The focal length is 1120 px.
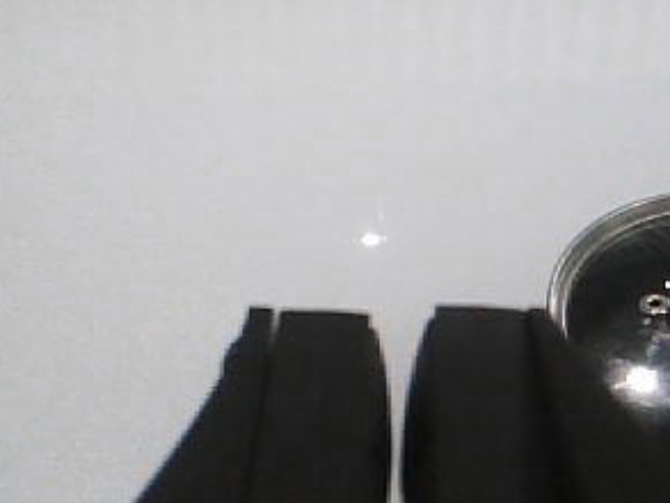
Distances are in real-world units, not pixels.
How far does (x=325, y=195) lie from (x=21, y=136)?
0.603ft

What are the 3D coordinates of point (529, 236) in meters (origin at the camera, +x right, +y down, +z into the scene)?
(0.100, -0.007, 0.574)

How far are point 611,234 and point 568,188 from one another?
0.185 metres

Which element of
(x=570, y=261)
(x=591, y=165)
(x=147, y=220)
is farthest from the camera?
(x=591, y=165)

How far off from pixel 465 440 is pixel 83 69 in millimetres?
655

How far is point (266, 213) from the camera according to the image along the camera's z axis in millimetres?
588

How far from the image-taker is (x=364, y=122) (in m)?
0.666

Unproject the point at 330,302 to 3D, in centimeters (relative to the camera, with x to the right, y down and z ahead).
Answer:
(-0.2, 2.4, 53.2)

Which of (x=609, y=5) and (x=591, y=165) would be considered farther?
(x=609, y=5)

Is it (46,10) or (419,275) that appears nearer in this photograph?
(419,275)

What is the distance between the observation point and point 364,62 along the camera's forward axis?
2.389 ft

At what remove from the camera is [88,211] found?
0.589 metres

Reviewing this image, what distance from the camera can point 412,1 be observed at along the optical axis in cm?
80.4

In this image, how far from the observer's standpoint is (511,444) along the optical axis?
3.79 inches

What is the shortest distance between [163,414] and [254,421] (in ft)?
1.270

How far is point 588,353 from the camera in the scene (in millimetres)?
379

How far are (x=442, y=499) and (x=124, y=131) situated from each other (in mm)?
586

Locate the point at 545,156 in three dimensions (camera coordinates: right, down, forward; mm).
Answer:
(120, -54, 634)

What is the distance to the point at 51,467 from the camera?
0.452m

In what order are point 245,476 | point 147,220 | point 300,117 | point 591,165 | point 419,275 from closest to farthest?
1. point 245,476
2. point 419,275
3. point 147,220
4. point 591,165
5. point 300,117

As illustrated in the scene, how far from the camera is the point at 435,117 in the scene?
66.9 centimetres

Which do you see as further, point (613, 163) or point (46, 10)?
point (46, 10)

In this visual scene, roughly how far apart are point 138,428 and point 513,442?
15.24 inches
